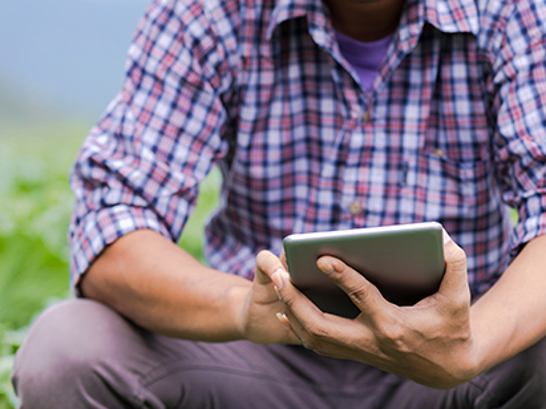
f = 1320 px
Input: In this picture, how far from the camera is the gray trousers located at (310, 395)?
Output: approximately 1.71 meters
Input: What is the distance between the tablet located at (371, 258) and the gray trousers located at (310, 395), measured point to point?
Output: approximately 0.40 meters
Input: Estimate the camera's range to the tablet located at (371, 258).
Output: approximately 1.35 meters
